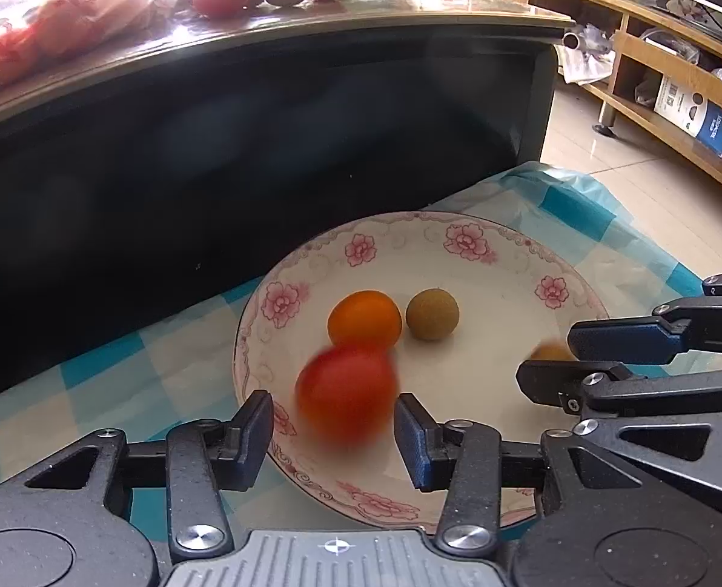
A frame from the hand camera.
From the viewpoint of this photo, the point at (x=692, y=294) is 9.0 inches away.
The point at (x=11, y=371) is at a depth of 7.8 inches.
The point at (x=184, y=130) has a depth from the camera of 7.5 inches.
